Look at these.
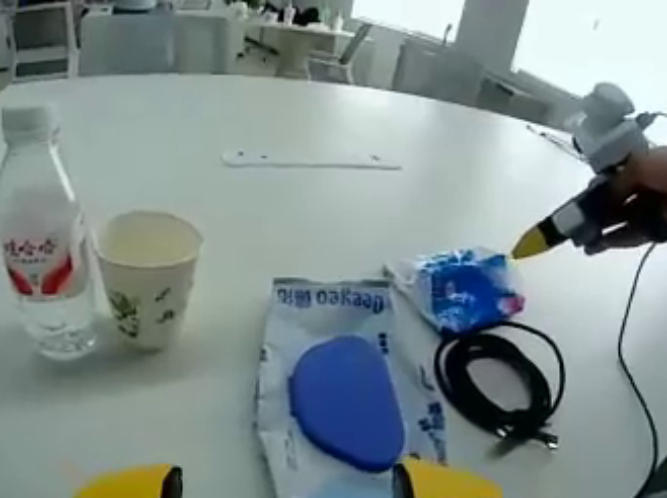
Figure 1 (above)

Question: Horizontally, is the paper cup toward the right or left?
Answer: Left

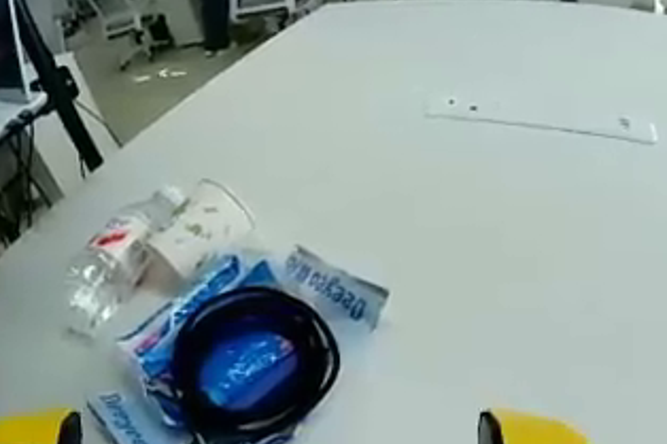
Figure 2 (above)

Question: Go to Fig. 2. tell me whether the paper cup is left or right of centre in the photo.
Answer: Left

